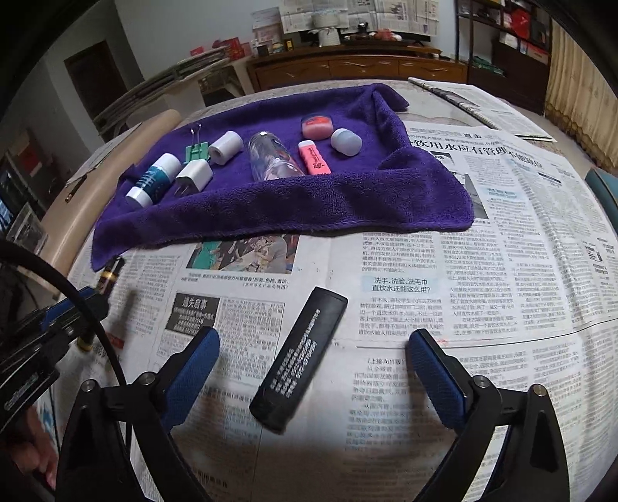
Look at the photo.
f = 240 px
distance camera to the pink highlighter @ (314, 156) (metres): 0.192
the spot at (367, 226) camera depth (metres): 0.162
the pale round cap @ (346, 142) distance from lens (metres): 0.192
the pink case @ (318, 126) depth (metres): 0.219
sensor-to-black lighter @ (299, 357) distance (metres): 0.110
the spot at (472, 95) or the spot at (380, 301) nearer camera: spot at (380, 301)
